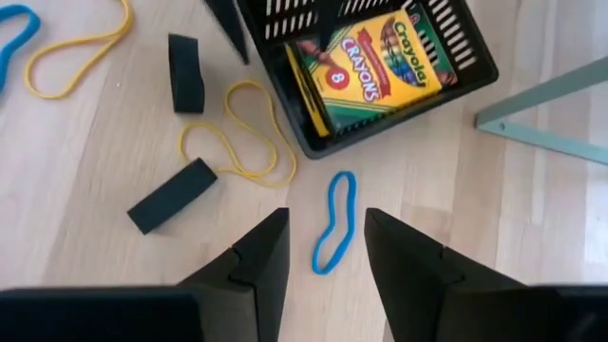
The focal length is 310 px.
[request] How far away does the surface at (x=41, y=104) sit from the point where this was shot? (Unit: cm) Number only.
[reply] 20
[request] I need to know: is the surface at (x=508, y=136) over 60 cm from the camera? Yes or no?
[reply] No
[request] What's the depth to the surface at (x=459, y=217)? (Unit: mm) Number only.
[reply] 259
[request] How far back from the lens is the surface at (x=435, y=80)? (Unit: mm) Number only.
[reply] 240
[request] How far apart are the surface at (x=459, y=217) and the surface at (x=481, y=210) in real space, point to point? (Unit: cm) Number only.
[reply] 2
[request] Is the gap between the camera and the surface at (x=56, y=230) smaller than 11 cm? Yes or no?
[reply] No
